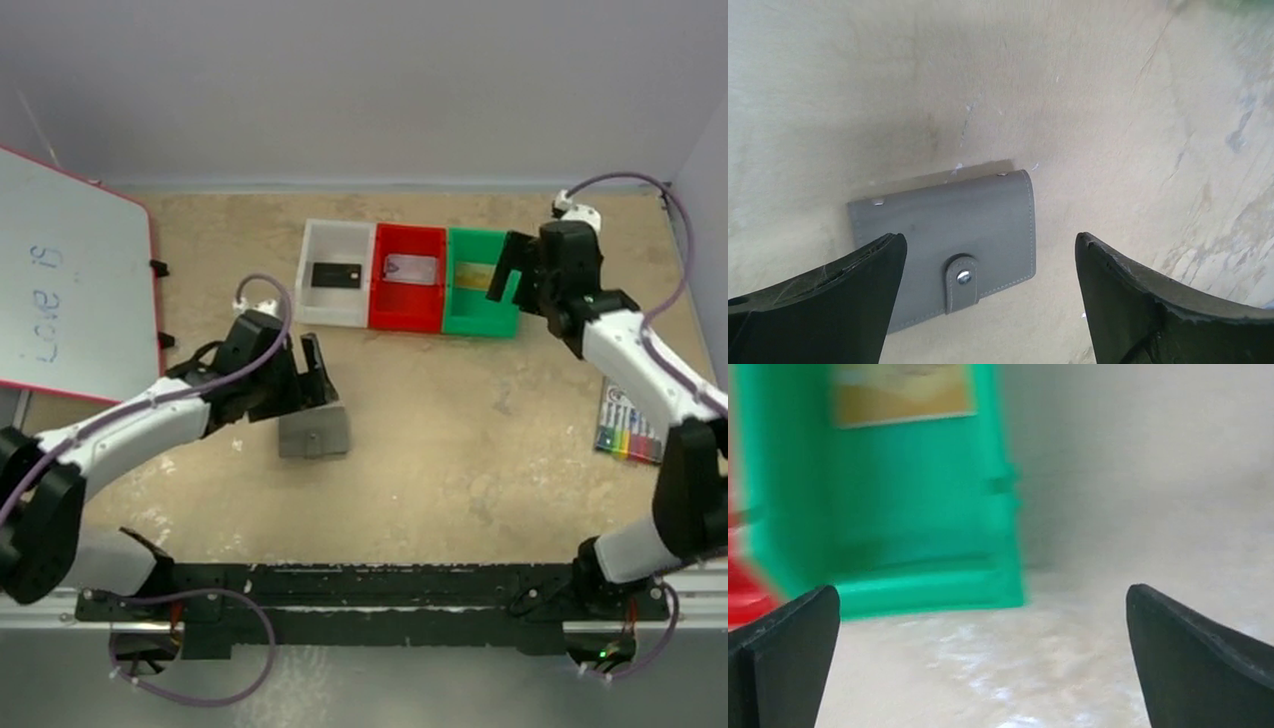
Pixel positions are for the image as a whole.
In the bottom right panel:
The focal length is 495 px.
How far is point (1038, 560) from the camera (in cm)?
27.6
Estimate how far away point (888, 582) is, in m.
0.243
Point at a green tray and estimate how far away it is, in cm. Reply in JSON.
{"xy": [894, 513], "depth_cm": 28.9}
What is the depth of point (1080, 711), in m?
0.273
